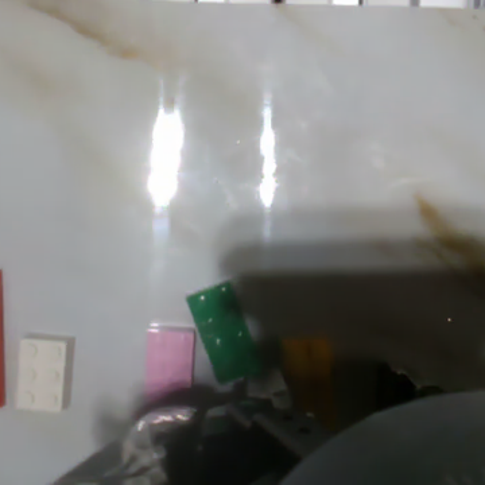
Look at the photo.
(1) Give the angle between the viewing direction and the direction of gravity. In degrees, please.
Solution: 2
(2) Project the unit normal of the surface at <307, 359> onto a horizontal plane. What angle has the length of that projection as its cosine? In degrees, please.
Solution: 90
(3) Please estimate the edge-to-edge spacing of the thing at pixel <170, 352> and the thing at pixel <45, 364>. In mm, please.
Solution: 25
